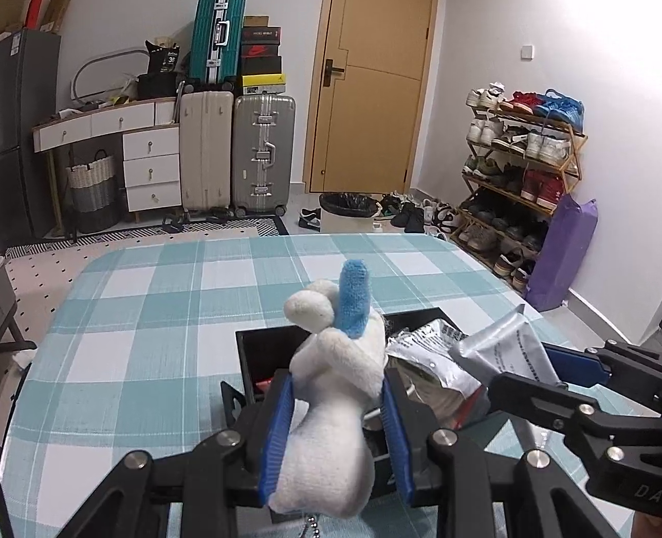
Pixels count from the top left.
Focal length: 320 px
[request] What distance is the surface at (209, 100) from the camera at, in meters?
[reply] 1.441 meters or so.
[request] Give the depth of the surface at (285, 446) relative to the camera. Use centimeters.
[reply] Around 9.2 centimeters.
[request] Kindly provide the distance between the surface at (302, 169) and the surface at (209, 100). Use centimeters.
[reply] About 97.7 centimeters, straight-line.
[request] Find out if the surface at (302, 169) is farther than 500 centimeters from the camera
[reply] no
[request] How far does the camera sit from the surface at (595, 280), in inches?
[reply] Depth: 44.5 inches.
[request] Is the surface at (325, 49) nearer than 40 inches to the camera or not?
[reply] no
